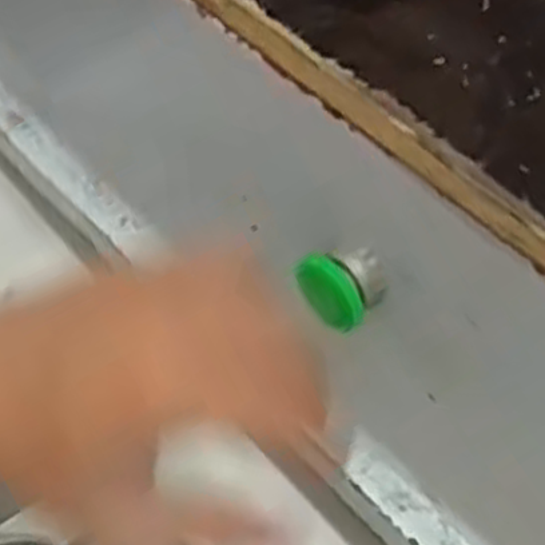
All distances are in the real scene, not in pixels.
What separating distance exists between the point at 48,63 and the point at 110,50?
4.8 centimetres

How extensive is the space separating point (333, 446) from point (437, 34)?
22.9cm

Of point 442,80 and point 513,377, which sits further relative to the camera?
point 513,377

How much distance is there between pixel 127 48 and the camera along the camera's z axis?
71.9cm

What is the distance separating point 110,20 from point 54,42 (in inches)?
1.81

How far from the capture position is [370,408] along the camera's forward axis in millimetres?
519

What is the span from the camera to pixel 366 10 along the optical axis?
41.1cm

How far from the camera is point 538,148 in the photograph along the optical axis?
14.41 inches

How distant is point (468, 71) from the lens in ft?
1.283

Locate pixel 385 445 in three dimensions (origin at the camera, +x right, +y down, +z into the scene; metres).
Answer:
(0.060, 0.091, 0.518)

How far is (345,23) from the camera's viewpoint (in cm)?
40.5

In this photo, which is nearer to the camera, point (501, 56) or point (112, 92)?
point (501, 56)

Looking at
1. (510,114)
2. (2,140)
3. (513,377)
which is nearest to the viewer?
(510,114)

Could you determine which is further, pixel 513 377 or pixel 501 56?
pixel 513 377

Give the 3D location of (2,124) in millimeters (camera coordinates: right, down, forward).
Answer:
(-189, -103, 668)

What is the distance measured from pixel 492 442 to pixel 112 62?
1.327 feet

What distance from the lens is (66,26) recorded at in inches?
28.00

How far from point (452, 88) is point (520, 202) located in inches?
2.56

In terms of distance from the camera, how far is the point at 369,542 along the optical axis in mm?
523

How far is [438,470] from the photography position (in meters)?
0.511

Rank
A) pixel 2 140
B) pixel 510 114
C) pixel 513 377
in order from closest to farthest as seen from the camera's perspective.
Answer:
pixel 510 114 → pixel 513 377 → pixel 2 140

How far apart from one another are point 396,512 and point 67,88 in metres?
0.412

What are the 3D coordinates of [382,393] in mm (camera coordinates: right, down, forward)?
(58, 64, 518)
